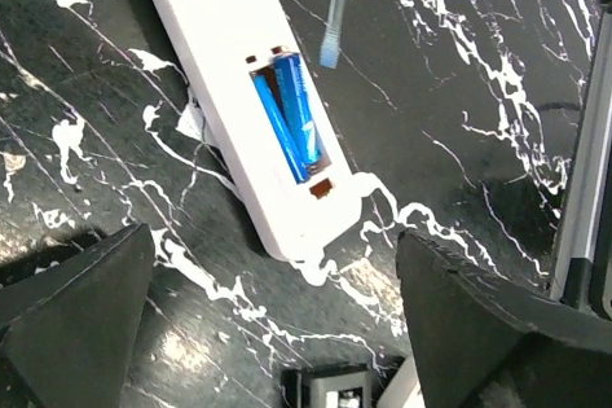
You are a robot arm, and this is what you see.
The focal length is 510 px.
Estimate depth: the blue battery @ (289, 69).
Answer:
0.190 meters
Which side of the fingers is the blue battery @ (289, 69) on, and how far over?
Answer:
right 0.006 meters
